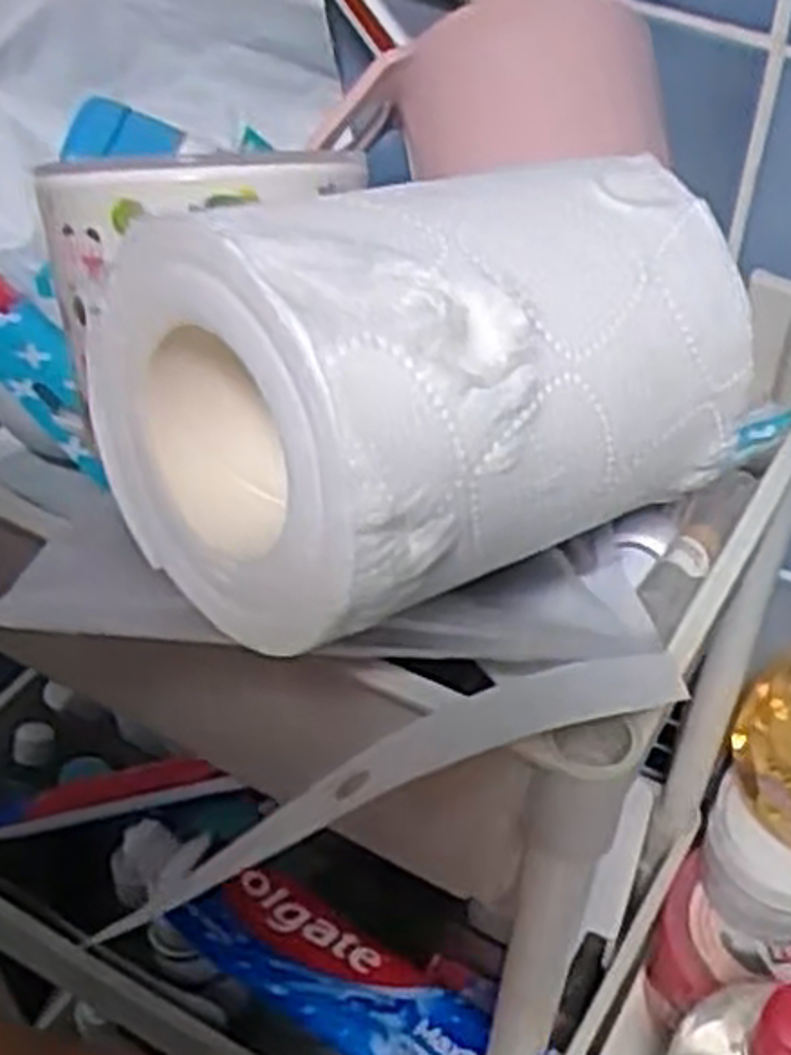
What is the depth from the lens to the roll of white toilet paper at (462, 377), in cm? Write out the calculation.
Edge pixels: (86, 390), (750, 390)
Actual span across the view ~ 12.9 cm
Span in pixels = 750 - 86 = 664 px
Focal length ~ 1270 px
Depth = focal length * actual span / span in pixels = 1270 * 12.9 / 664 = 24.7 cm
